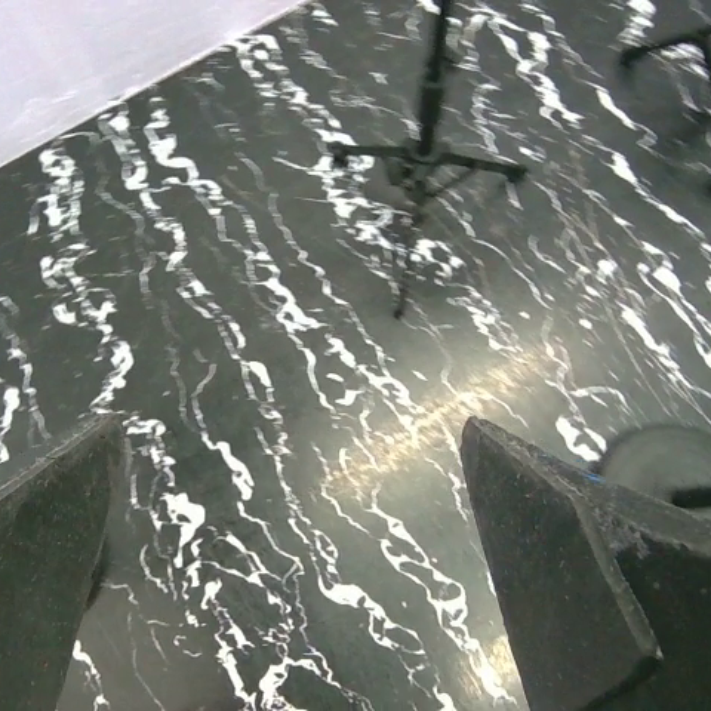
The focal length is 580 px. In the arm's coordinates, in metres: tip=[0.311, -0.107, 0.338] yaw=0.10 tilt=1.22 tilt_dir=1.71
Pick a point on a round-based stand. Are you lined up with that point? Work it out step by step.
Round-based stand: pixel (656, 459)
Where the gripper would land if lowered vertically: (338, 522)
Error right in the picture ≈ 0.243 m
Error up in the picture ≈ 0.043 m
Picture right, in the arm's axes = (cos(yaw), sin(yaw)) = (cos(0.10), sin(0.10)) = (0.995, 0.100)
Picture up, in the arm's axes = (-sin(yaw), cos(yaw)) = (-0.100, 0.995)
Move = error right * picture right + error up * picture up = 0.243 * (0.995, 0.100) + 0.043 * (-0.100, 0.995) = (0.237, 0.067) m
Goal = tip + move = (0.311, -0.107) + (0.237, 0.067) = (0.548, -0.040) m
Distance to move = sqrt(0.237^2 + 0.067^2) = 0.246 m
Lined up (within 0.02 m)? 0.246 >= 0.02, so no
